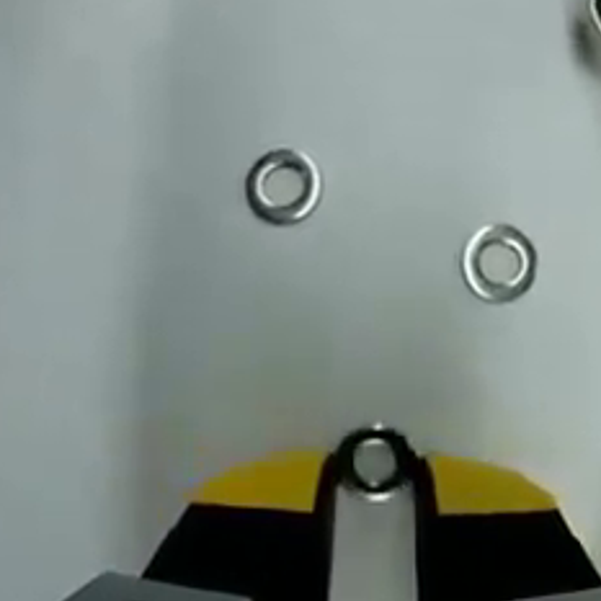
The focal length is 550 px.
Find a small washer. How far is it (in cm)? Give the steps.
Pixel: (285, 158)
Edge pixels: (246, 185), (321, 185)
Apparent size = 321 - 246 = 75 px
Real size ≈ 1.9 cm
Distance from the camera = focal length · real size / apparent size = 550 · 1.9 / 75 = 13.9 cm
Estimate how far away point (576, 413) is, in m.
0.122
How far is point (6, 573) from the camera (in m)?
0.111
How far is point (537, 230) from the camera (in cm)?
13.4
